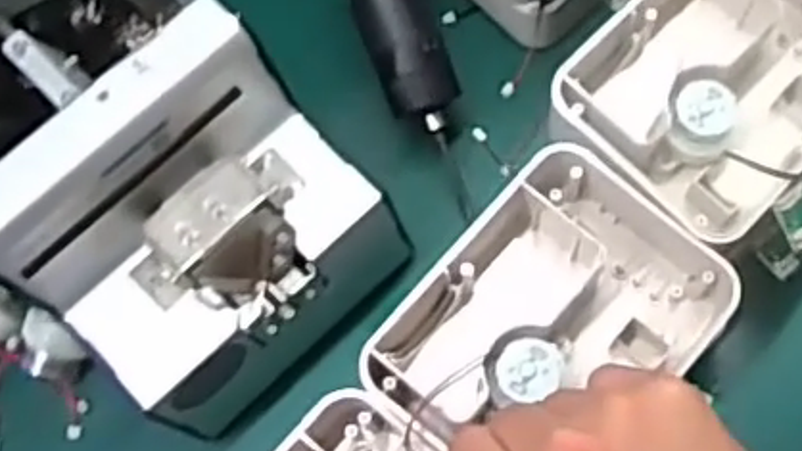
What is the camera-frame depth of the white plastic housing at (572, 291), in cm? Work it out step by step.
Edge pixels: (646, 201), (439, 440)
Physical size across the view: about 12.6 cm
Apparent size = sqrt((646 - 439)^2 + (440 - 201)^2) = 316 px
Focal length: about 1090 px
Distance from the camera = focal length * physical size / apparent size = 1090 * 12.6 / 316 = 43.5 cm
